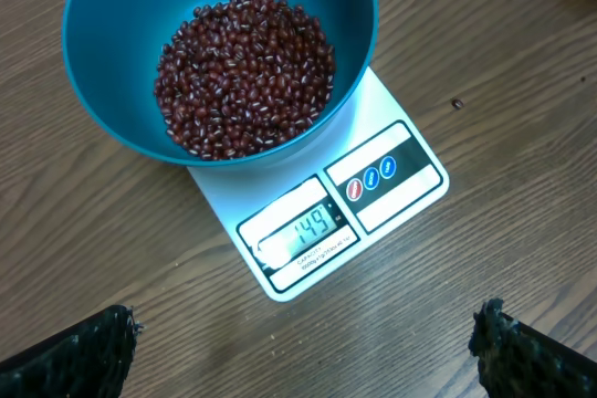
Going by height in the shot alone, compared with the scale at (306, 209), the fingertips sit lower.
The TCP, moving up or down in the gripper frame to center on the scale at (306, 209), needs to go 1.7 inches down.
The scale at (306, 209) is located 6.2 inches from the end effector's fingertips.
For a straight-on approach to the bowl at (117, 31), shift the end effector 4.6 inches left and 2.7 inches up.
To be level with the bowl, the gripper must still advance 6.7 inches.
